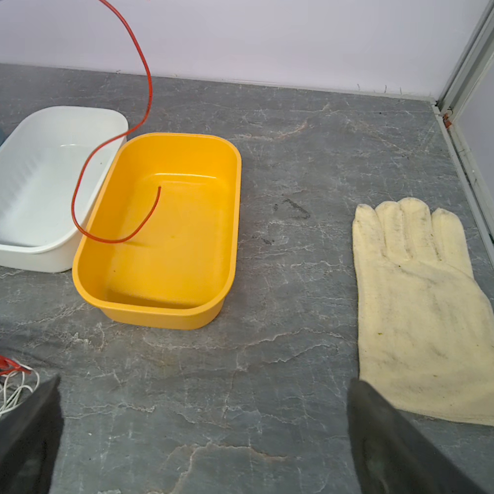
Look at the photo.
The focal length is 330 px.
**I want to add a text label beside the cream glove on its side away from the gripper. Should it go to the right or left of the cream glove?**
Right

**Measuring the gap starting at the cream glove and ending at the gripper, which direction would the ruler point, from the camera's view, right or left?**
Left

